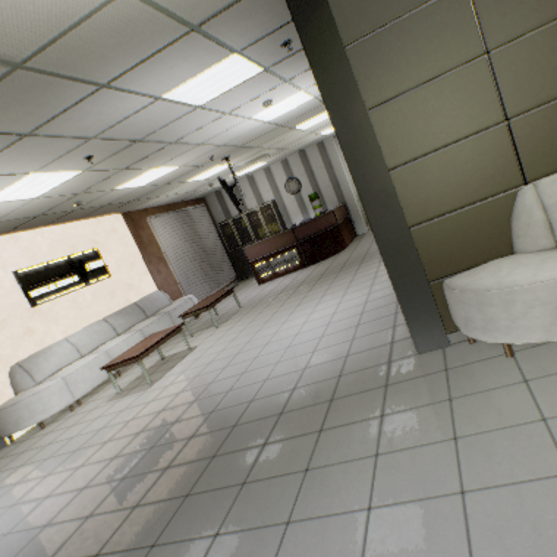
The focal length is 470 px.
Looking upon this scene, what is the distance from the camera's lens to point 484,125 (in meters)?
3.67

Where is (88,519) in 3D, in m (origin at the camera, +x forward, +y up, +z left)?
(3.71, -1.98, 1.55)

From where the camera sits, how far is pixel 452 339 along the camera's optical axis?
13.4 ft

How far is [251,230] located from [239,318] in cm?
709

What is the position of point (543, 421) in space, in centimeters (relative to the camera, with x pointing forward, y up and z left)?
(256, -82, -150)

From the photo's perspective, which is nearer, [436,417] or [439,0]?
[436,417]

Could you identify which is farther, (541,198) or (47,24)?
(541,198)

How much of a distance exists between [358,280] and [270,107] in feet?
10.9

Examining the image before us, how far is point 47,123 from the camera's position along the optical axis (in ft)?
15.6

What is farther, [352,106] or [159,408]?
[159,408]

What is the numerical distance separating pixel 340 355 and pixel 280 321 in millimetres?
2980

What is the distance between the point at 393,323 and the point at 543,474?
323 centimetres

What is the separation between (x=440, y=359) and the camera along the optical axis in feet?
12.8

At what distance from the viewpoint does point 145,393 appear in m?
7.00

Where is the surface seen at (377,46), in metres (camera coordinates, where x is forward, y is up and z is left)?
(3.76, 1.76, -0.77)

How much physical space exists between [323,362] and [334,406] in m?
1.20

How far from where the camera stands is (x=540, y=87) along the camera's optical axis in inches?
138

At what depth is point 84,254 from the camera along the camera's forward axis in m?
10.7

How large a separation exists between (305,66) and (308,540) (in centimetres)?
594

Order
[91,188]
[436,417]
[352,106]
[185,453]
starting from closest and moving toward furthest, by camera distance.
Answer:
1. [436,417]
2. [352,106]
3. [185,453]
4. [91,188]

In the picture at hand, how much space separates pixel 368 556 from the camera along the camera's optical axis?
2.12 metres

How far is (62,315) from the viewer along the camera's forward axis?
31.3 ft

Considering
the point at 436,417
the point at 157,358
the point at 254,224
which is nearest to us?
the point at 436,417
